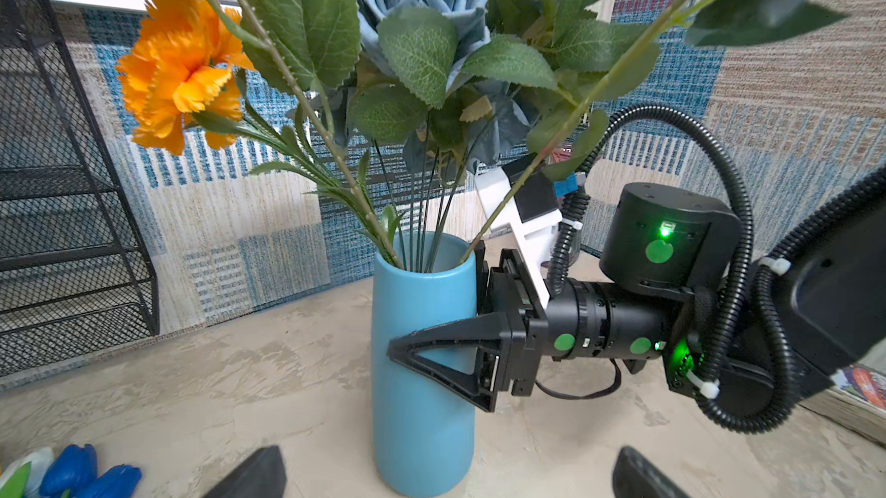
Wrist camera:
Towing the light-blue vase and the orange flower at <182, 66> away from the lens together, is the light-blue vase the trailing one? Answer: No
A robot computes the horizontal offset from the light-blue vase to the orange flower at <182, 66> in image pixels, with x increasing rightward. Is that offset positive or negative? Answer: Negative
If a sheet were pulled sideways across the picture so it covered the orange flower at <182, 66> before the light-blue vase, which side would it come from, right or left? Answer: Left
If a sensor reports each object's distance from the lens in meters, which reading would be higher, the light-blue vase or the orange flower at <182, 66>? Answer: The light-blue vase
